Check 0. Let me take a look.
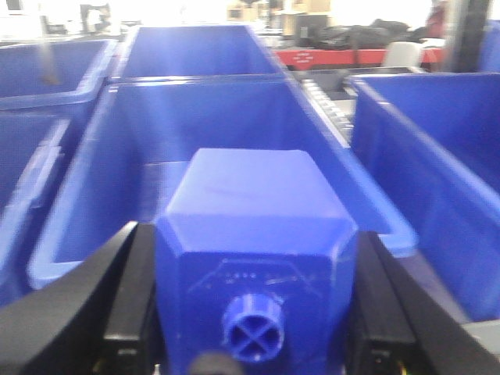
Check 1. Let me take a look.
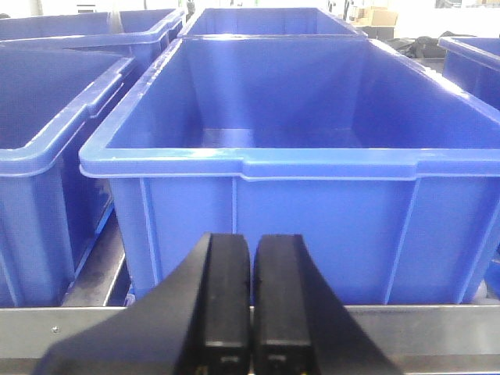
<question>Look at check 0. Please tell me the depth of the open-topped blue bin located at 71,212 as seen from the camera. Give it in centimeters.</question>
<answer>approx. 39.8 centimeters</answer>
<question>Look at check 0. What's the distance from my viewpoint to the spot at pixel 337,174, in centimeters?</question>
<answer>approx. 52.2 centimeters</answer>
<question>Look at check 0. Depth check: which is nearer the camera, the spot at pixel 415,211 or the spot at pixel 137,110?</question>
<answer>the spot at pixel 415,211</answer>
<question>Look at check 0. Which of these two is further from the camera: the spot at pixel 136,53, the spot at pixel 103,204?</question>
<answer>the spot at pixel 136,53</answer>
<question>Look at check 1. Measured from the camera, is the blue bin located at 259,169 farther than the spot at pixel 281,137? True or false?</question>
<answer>false</answer>
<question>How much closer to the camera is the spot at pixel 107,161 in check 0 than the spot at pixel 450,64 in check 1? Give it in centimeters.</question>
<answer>9.5 centimeters</answer>
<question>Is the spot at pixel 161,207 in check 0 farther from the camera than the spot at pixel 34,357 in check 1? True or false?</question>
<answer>true</answer>
